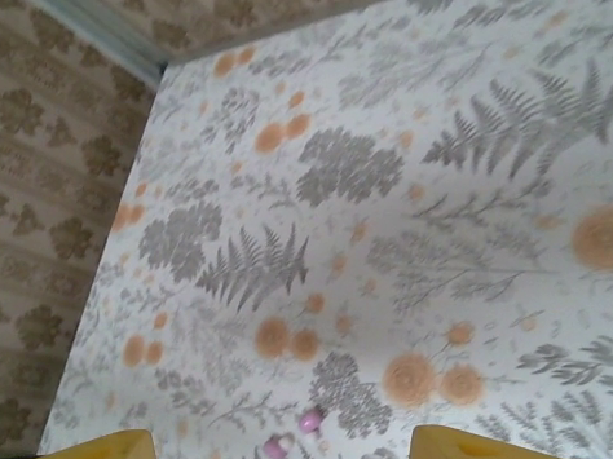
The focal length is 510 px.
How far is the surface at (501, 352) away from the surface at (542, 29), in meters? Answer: About 0.275 m.
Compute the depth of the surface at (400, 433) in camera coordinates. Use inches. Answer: About 15.0 in.
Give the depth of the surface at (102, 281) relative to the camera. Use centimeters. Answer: About 69.8 cm.
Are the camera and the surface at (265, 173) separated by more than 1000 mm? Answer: No.
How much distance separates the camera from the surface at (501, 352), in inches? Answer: About 14.3 in.
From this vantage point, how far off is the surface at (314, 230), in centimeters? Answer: About 50.6 cm.
